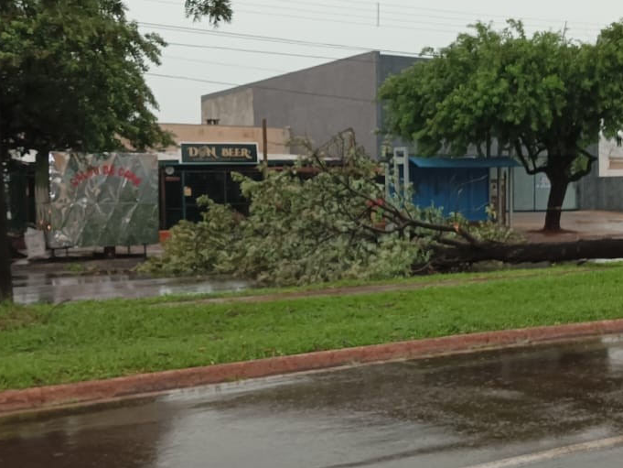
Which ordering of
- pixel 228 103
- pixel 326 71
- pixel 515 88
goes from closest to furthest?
pixel 515 88
pixel 326 71
pixel 228 103

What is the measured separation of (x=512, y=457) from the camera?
639 centimetres

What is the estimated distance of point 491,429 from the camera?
717 cm

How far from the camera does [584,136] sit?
32816 millimetres

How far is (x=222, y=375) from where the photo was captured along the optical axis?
9.79m

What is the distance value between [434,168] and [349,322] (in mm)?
25483

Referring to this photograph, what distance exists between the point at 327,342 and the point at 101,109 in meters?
18.3

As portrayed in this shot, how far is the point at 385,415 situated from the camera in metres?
7.89

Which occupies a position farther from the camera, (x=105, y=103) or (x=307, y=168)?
(x=105, y=103)

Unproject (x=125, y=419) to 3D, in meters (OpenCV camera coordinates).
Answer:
(-1.57, 1.58, 8.28)

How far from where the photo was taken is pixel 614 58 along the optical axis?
98.5 feet

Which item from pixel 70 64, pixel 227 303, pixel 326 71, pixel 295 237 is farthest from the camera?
pixel 326 71

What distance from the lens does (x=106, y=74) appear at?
2673 cm

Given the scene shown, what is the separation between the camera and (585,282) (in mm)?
15531

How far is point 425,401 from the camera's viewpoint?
8.31 m

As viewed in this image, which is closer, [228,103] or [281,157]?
[281,157]

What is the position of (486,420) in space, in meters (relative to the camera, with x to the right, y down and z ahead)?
(1.39, 1.48, 7.46)

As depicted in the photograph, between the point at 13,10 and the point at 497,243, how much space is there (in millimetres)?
11979

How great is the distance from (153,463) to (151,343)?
4492mm

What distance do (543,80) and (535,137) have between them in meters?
3.25

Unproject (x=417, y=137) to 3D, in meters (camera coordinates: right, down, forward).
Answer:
(3.85, -3.48, 34.17)

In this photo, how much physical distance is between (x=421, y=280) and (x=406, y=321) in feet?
18.1

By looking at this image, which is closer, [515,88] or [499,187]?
[515,88]
